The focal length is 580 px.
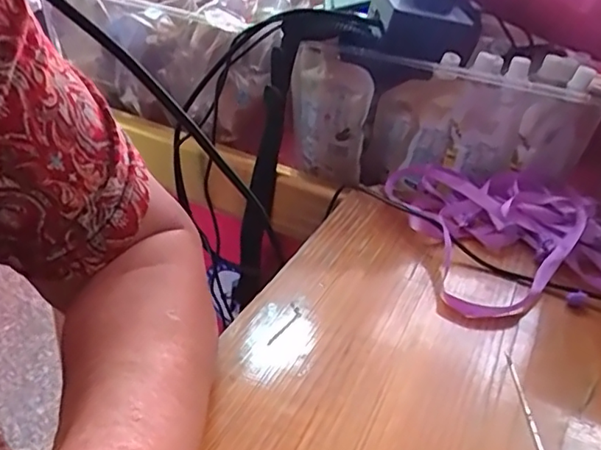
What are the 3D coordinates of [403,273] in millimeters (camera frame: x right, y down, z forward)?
(68, 32, 388)

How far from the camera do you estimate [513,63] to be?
0.499 m

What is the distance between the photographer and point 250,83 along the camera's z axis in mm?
622

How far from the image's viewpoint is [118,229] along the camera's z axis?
276 mm

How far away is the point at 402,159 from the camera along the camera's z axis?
0.560 m

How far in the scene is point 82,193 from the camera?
0.260 meters

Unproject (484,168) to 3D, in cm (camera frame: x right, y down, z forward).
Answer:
(17.1, -5.3, 54.0)

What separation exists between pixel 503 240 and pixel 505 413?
0.567ft

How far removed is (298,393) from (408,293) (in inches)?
4.42

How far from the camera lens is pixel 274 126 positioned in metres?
0.545

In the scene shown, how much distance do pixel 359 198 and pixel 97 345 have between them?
11.38 inches

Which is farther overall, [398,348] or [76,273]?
[398,348]

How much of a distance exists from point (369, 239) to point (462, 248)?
0.218 feet

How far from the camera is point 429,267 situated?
0.401m

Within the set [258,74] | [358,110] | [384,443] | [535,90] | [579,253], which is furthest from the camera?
[258,74]

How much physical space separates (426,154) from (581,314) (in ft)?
0.745

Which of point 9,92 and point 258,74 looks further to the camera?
point 258,74

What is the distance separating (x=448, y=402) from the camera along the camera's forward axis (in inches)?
11.47

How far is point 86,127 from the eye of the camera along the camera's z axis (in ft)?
0.860

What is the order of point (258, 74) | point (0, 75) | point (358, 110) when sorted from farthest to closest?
point (258, 74) → point (358, 110) → point (0, 75)

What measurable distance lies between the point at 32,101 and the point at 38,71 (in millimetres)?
14

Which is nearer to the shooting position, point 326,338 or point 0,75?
point 0,75

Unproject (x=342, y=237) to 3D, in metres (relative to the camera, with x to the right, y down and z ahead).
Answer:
(0.031, 0.010, 0.429)
